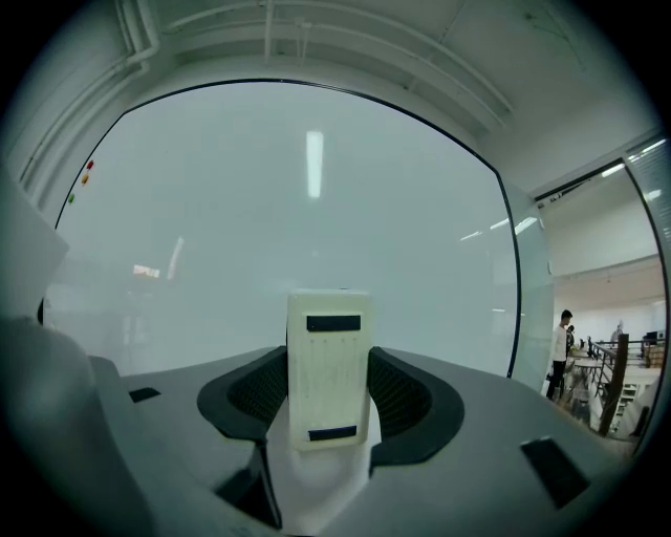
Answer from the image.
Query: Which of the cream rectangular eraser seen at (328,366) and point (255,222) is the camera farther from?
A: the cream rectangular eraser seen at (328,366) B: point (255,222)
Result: B
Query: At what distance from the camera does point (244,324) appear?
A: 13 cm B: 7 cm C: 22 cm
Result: A
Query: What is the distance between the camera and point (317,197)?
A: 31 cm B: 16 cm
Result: B
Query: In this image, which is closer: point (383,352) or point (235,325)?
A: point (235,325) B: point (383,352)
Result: B
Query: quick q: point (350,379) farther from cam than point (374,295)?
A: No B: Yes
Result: A
